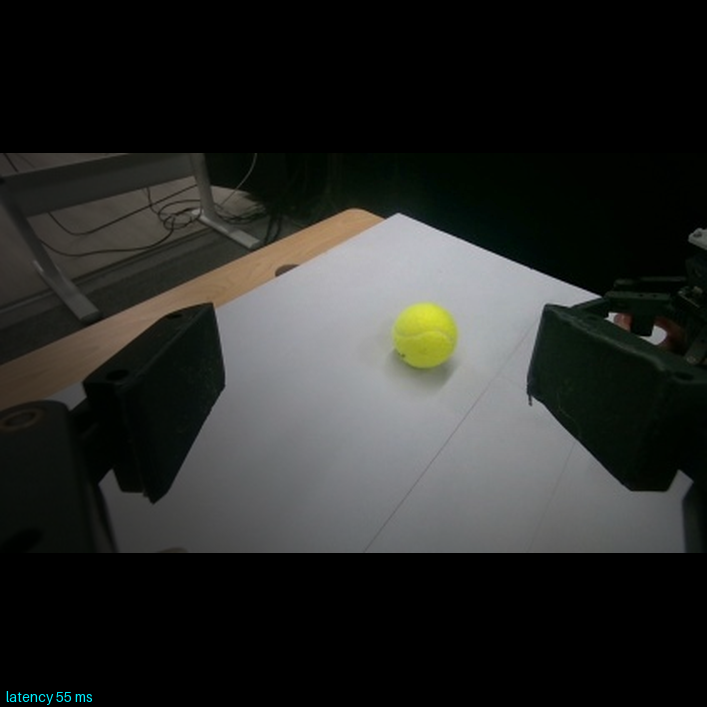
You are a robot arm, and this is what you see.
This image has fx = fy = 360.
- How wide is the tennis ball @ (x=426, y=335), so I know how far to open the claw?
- roughly 6.4 centimeters
